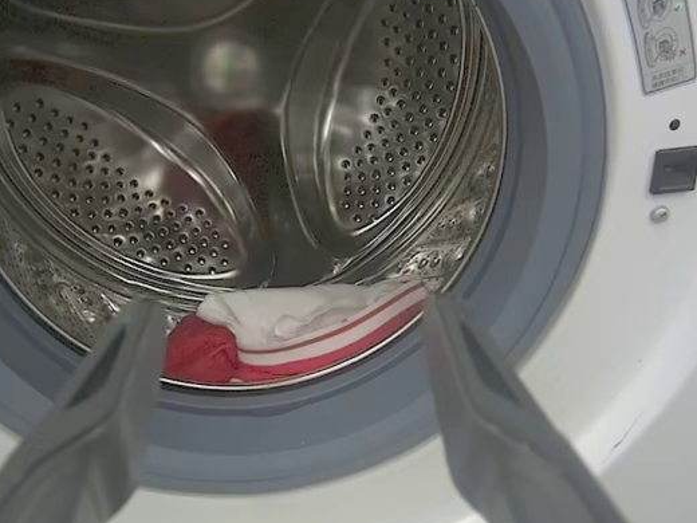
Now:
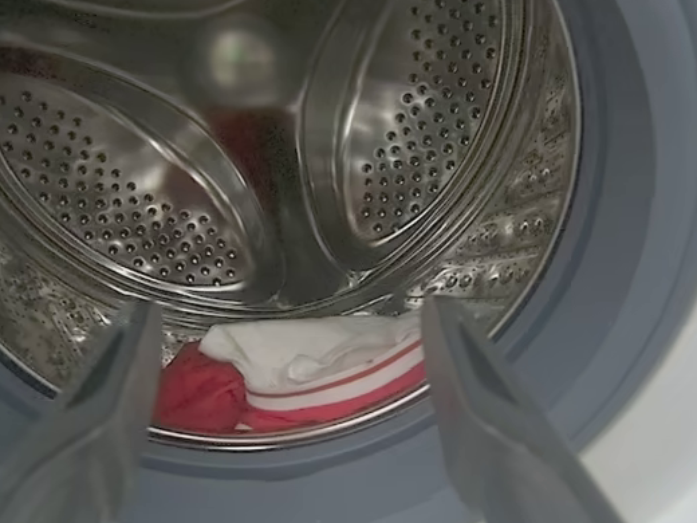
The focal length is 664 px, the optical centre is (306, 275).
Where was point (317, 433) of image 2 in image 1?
[298, 380]
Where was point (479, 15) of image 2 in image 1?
[441, 25]
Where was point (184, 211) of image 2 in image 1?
[182, 205]
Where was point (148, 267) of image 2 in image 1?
[149, 258]
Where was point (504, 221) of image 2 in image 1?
[468, 208]
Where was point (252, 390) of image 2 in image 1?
[243, 348]
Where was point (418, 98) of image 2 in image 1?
[390, 100]
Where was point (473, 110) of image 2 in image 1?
[440, 110]
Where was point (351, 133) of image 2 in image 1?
[331, 133]
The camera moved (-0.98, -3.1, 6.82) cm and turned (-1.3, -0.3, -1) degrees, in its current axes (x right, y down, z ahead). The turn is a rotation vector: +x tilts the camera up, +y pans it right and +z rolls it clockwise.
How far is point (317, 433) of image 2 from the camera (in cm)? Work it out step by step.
Same point in image 1: (298, 380)
Lens distortion: small
Without the rotation = (298, 380) rotated by (1.3, 0.3, 1) degrees = (300, 364)
Disparity in y = 364 - 433 = -69 px
Pixels from centre = 364 - 275 = 89 px
Depth = (focal length * move down - pixels from centre * move ahead) / disparity = (664 * (-3.1) - 89 * 6.82) / (-69) = (-2058.4 - 606.98) / (-69) = -2665.38 / (-69) = 38.6 cm
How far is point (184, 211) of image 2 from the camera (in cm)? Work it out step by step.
Same point in image 1: (182, 205)
Lens distortion: small
Without the rotation = (182, 205) rotated by (1.3, 0.3, 1) degrees = (187, 188)
Disparity in y = 188 - 211 = -23 px
Pixels from centre = 188 - 275 = -87 px
Depth = (focal length * move down - pixels from centre * move ahead) / disparity = (664 * (-3.1) - (-87) * 6.82) / (-23) = (-2058.4 - (-593.34)) / (-23) = -1465.06 / (-23) = 63.7 cm
